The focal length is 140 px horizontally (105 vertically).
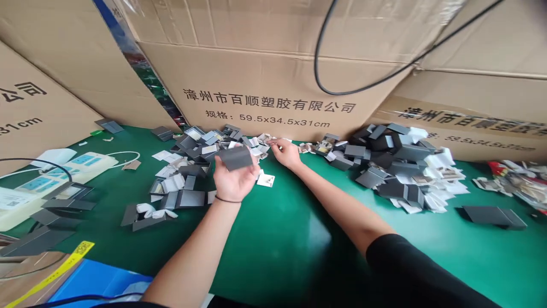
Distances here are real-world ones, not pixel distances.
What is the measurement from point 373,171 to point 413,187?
0.322 ft

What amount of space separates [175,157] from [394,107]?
0.643 metres

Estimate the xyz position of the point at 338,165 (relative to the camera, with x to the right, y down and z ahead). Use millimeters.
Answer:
(201, 45, 423)

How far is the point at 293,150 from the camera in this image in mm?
362

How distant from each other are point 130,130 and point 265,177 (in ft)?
1.912

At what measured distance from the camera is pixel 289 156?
35.8cm

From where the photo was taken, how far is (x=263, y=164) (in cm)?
42.5

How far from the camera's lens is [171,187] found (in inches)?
12.31

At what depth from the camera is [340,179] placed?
1.368 ft

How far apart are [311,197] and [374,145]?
0.283 m

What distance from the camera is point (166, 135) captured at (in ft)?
1.510

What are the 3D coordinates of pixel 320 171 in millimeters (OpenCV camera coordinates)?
(155, 72, 450)

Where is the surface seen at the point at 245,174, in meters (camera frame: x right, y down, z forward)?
(-0.060, 0.055, 0.294)

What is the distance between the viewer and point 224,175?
0.267m

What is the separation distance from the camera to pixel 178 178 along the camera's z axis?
12.03 inches

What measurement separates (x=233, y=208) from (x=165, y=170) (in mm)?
258

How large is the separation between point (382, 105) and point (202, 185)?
539mm

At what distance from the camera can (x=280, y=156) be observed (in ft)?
1.187
